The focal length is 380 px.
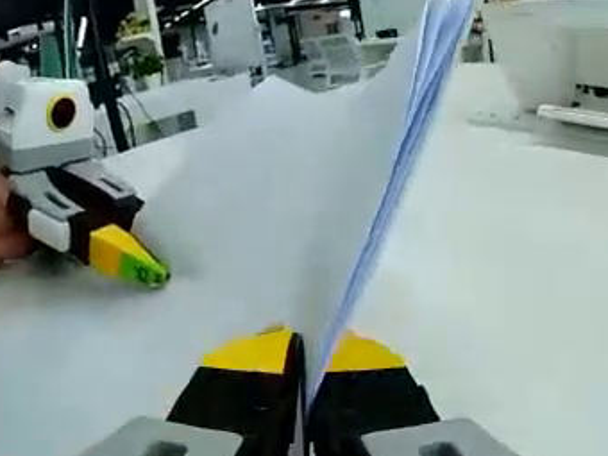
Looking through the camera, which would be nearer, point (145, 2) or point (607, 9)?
point (607, 9)

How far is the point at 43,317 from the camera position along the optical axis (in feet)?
0.665

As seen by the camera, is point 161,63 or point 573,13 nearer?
point 573,13

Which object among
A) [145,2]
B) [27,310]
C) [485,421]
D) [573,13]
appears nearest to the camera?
[485,421]

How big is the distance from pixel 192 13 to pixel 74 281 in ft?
17.309

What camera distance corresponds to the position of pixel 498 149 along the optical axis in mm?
334

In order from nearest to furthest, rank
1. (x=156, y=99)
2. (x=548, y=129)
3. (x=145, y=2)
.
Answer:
(x=548, y=129), (x=156, y=99), (x=145, y=2)

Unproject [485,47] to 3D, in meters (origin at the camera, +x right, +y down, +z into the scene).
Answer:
(1.956, -1.837, 3.324)

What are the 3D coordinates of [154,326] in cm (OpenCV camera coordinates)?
(-8.0, 5.6, 19.1)

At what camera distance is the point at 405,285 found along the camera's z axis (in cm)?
19.1

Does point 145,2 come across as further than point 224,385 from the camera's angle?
Yes

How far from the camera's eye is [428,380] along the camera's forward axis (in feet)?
0.443

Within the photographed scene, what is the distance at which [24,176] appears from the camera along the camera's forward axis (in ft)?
0.690

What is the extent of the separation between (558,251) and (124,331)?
0.246 meters

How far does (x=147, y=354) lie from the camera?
171 millimetres

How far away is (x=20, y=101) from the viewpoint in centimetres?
18.9

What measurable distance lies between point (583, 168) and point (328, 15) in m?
5.243

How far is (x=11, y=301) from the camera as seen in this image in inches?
8.68

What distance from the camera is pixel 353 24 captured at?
4.695 metres

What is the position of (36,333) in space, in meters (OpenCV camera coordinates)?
(-0.165, 0.075, 0.187)

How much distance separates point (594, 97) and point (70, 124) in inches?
22.31

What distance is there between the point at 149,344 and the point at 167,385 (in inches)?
1.32

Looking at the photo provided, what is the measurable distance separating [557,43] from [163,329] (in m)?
0.457
